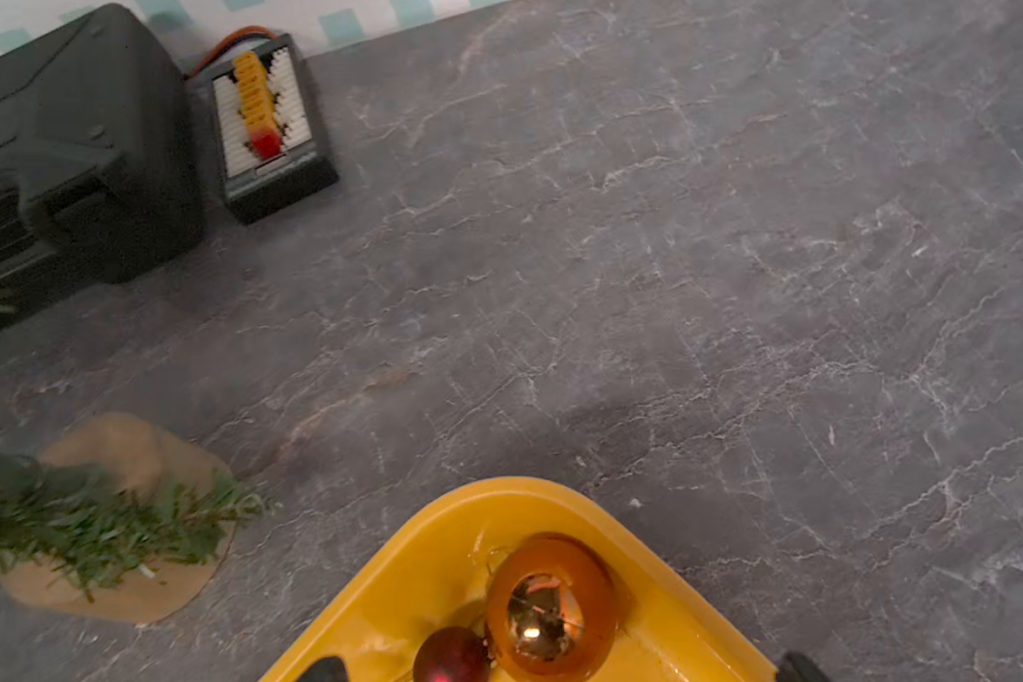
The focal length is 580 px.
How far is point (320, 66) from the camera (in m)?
0.443
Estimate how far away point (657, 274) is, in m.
0.301
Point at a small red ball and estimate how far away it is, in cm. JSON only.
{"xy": [453, 658], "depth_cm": 21.2}
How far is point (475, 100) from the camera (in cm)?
39.2
